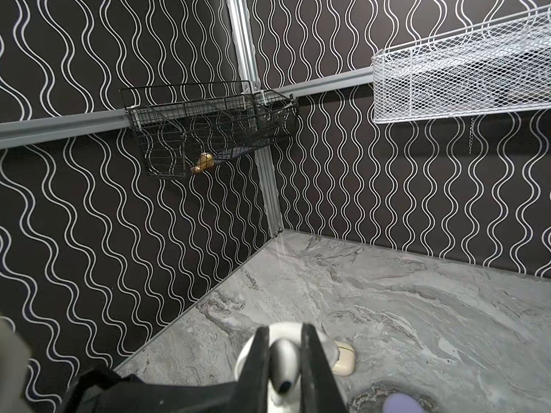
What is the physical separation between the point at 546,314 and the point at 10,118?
0.859 meters

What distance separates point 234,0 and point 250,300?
0.702m

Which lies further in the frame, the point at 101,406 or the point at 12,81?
the point at 12,81

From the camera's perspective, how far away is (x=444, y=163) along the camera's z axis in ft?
1.710

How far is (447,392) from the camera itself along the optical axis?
1.066 ft

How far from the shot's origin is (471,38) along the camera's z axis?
1.381ft

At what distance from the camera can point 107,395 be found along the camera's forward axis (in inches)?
4.62

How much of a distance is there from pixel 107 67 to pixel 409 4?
57.4 cm

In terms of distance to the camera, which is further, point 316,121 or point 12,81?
point 316,121

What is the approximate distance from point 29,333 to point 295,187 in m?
0.632

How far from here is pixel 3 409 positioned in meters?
0.081

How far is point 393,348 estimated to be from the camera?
390mm

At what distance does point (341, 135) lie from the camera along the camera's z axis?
2.092 ft

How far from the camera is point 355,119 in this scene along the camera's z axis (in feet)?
1.978

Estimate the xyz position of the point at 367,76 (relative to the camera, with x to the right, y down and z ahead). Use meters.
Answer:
(0.197, -0.260, 0.515)

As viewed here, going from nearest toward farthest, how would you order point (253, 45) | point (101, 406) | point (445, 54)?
point (101, 406), point (445, 54), point (253, 45)

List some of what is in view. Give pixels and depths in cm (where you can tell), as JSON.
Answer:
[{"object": "white earbud", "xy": [284, 367], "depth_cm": 7.3}, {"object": "lilac case", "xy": [403, 410], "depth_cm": 30.1}, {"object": "cream case", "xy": [342, 362]}]

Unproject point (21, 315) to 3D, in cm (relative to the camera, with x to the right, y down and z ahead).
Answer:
(-38.7, 15.5, 40.1)
